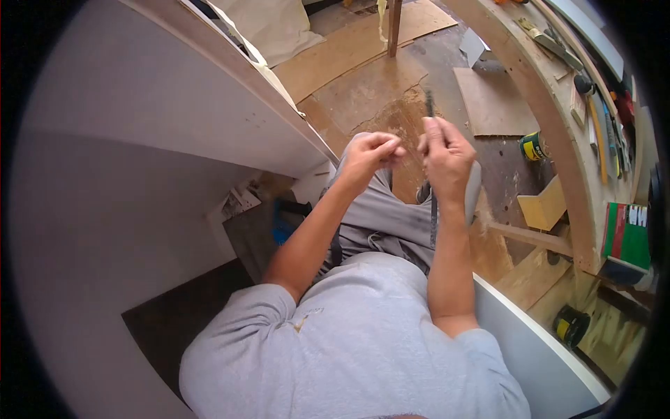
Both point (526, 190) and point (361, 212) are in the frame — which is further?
point (526, 190)

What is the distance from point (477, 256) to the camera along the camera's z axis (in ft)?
3.295

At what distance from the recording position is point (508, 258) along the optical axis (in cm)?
101.0

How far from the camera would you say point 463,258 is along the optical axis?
324 millimetres

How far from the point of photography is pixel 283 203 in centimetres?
71.9

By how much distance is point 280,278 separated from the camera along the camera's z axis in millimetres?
406

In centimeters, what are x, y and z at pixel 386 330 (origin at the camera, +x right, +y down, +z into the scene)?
(6.6, 15.0, 25.0)

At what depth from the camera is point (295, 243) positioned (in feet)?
1.375

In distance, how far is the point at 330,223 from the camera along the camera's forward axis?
41.4cm

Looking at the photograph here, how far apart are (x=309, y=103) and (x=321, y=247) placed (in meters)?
0.987

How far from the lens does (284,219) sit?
72.5 cm

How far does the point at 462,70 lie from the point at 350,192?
124.1 cm

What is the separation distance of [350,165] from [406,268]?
25.9cm

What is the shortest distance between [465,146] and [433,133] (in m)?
0.055

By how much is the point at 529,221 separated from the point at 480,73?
38.04 inches

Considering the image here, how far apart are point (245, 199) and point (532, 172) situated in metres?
1.532

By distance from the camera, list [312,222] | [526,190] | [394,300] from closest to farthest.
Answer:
1. [394,300]
2. [312,222]
3. [526,190]

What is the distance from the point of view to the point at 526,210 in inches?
34.94

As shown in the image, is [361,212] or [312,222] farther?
[361,212]

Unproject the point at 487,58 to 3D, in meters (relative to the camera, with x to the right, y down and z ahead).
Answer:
(1.029, -1.075, 0.877)

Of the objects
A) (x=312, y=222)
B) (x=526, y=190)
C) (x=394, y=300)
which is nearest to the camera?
(x=394, y=300)

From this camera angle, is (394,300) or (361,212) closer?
(394,300)

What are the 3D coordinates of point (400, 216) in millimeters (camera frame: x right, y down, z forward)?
(169, -1, 553)
